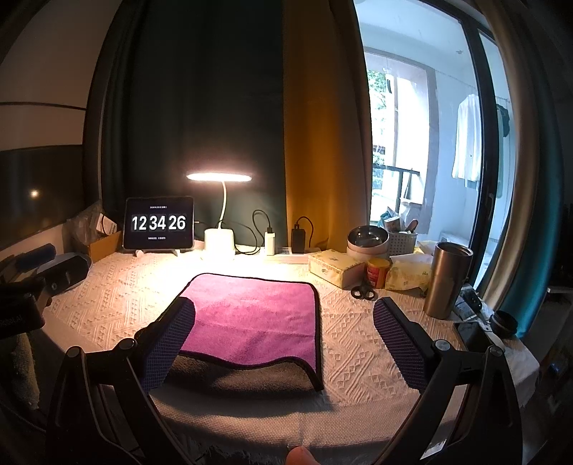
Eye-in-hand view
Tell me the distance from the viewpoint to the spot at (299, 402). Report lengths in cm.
22.0cm
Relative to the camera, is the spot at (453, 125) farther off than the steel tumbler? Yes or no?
Yes
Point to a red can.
(378, 272)
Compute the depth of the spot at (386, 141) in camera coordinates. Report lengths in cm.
213.9cm
